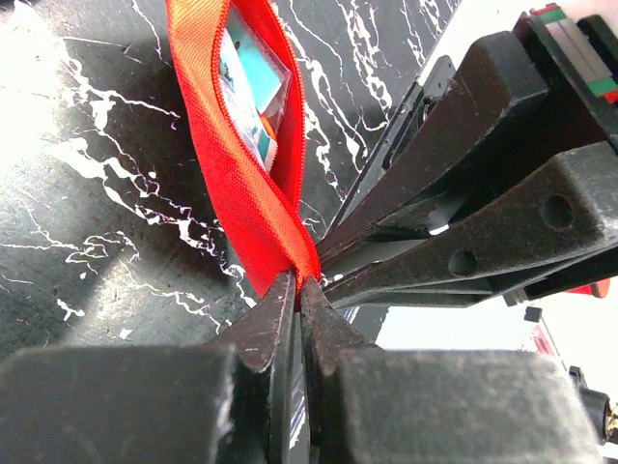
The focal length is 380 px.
Weighing the spot at pixel (494, 230) against the spot at pixel (402, 85) for camera distance, the nearer is the spot at pixel (494, 230).
The estimated distance from the spot at pixel (340, 59) to the spot at pixel (494, 230) is 296 mm.
The camera's distance to the spot at pixel (97, 39) comes out to 214 mm.
Measured from the camera, the spot at pixel (35, 302) is 197 mm away.
The camera is separated from the spot at pixel (305, 439) by 324 mm.
The Euclidean distance from the spot at pixel (402, 85) to the spot at pixel (199, 56) measures 332 mm.
The range from the camera to the spot at pixel (340, 59) is 351 mm.
